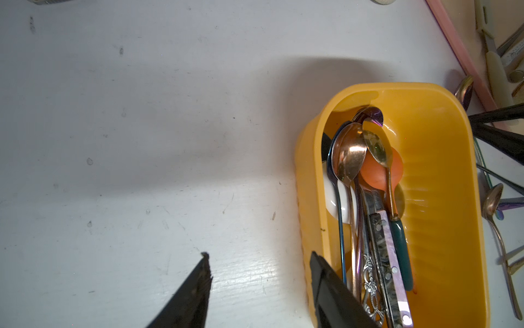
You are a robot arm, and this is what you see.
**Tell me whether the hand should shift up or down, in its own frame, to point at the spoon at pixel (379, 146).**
Up.

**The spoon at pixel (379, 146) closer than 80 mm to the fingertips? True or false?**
False.

